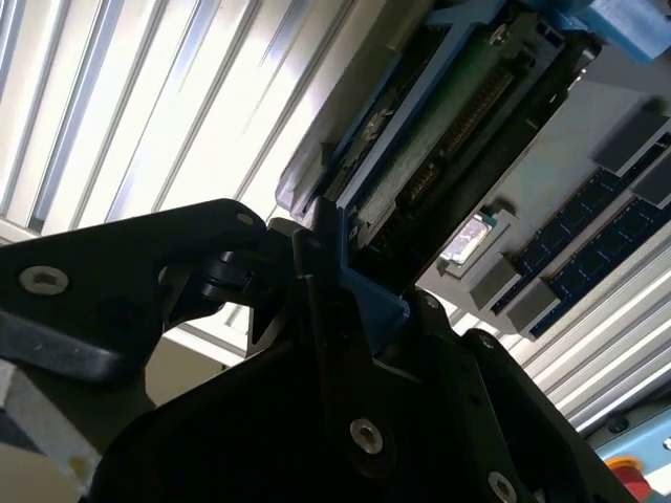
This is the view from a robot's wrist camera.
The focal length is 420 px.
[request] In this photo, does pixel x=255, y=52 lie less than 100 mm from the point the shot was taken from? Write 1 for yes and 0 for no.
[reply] 0
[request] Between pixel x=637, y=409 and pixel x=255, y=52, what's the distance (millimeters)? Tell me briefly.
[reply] I'd say 409 mm.
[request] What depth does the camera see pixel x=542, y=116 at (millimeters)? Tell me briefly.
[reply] Looks like 108 mm.
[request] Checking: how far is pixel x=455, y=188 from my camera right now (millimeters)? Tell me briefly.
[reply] It's about 119 mm away.
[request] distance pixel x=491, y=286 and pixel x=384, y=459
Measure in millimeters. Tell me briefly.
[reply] ~232 mm
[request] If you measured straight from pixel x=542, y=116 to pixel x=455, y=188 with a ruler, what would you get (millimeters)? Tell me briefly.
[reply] The distance is about 28 mm.
